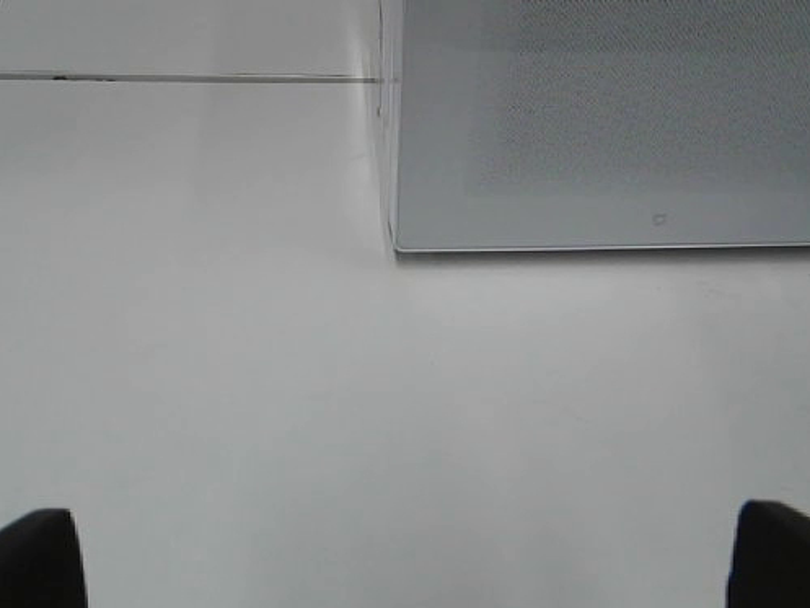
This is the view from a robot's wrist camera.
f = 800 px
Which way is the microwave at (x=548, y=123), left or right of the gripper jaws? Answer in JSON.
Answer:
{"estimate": "right"}
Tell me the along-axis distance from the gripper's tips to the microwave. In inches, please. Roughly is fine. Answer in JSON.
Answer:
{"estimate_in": 15}
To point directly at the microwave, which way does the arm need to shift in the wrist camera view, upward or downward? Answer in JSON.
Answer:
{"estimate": "up"}
